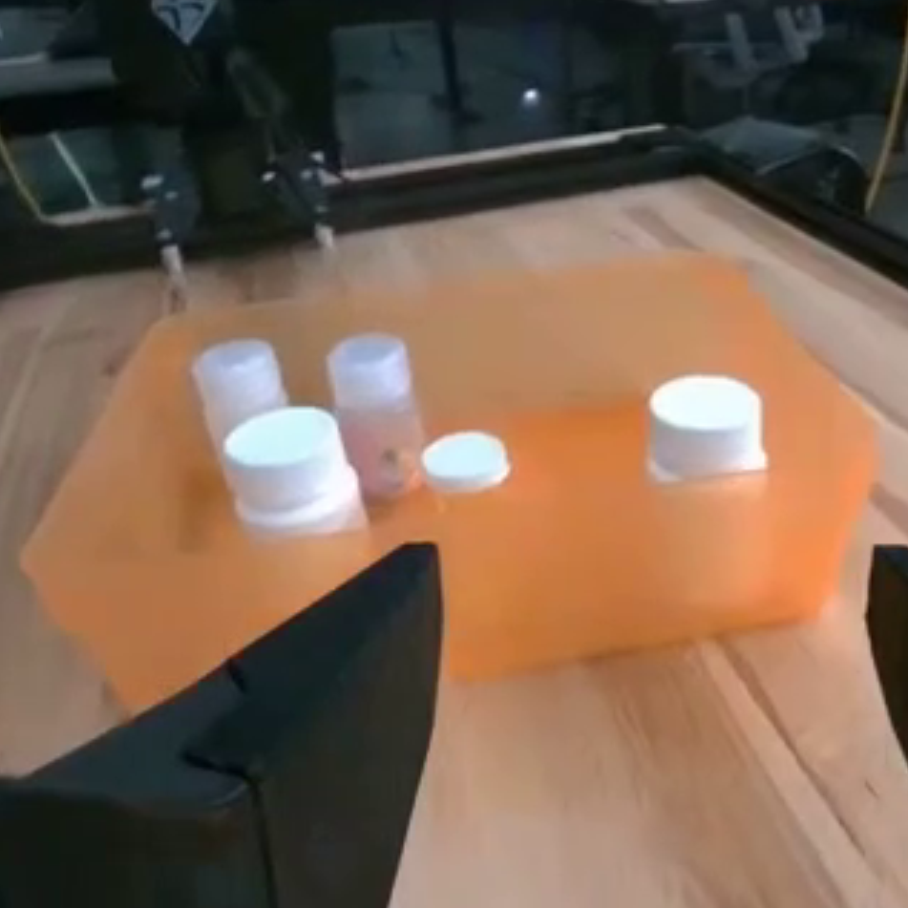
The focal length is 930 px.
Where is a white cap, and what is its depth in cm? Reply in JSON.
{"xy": [465, 459], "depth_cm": 28.8}
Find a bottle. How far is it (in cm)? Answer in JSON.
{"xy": [370, 359], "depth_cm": 35.4}
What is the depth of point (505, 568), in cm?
27.2
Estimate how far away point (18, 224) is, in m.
0.676
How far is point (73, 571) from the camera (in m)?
0.244
